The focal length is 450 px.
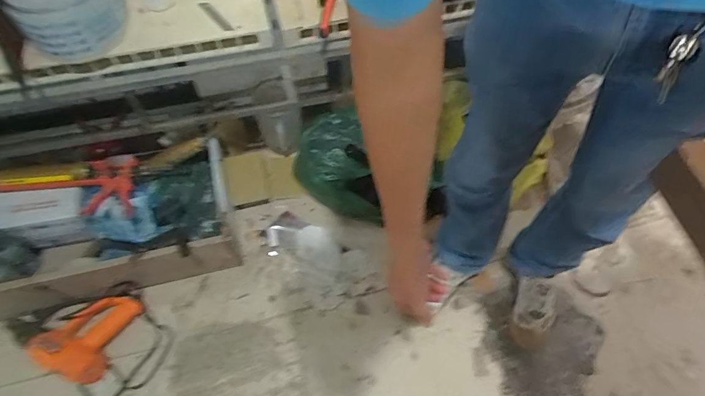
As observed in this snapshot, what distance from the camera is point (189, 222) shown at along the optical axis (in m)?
1.165

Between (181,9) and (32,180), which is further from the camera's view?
(32,180)

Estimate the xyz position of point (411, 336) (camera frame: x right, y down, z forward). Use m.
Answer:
(0.144, 0.338, 1.067)

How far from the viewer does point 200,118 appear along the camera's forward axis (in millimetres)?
1196

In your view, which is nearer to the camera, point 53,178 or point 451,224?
point 451,224

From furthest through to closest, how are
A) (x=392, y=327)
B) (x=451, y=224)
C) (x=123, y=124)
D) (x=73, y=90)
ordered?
(x=123, y=124), (x=392, y=327), (x=451, y=224), (x=73, y=90)

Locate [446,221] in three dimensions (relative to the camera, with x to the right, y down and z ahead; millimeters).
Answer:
(208, 53, 973)

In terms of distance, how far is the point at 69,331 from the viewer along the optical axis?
40.41 inches

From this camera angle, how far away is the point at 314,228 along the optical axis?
3.857ft

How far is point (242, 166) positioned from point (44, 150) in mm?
483

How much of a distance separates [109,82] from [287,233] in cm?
51.9

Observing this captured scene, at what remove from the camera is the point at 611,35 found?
1.667 ft

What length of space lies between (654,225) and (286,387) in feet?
3.444

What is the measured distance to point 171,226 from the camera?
115.5 centimetres

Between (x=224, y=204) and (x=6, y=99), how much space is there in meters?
0.462

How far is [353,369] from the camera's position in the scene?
102.6cm

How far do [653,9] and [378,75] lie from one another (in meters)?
0.309

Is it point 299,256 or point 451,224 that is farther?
point 299,256

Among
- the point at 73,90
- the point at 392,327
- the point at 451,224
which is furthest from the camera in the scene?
the point at 392,327

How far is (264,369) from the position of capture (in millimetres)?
1021

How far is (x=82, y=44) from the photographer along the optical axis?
0.794 m

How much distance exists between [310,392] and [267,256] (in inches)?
13.63

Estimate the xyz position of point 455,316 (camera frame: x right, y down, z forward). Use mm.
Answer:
(256, 295, 1086)
